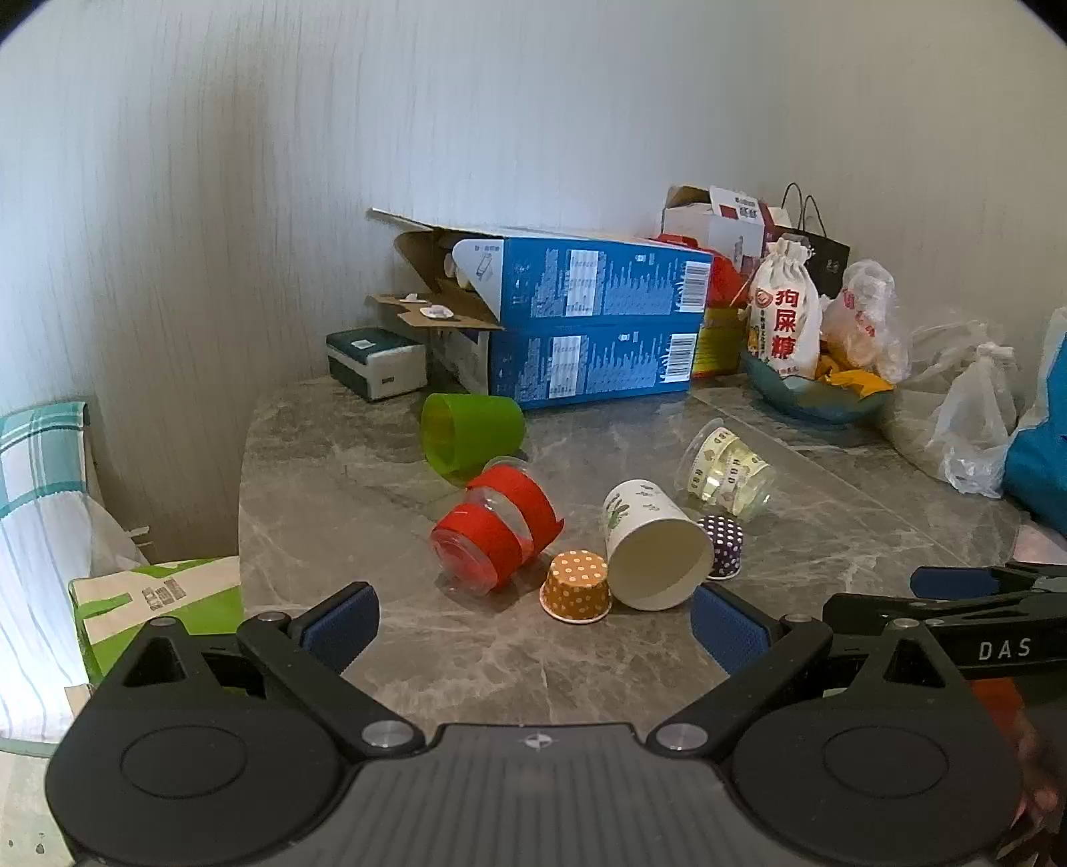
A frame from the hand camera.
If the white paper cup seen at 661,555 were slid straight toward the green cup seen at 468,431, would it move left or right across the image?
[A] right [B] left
[B] left
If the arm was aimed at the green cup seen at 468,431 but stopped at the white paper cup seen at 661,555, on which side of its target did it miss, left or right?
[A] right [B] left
[A] right
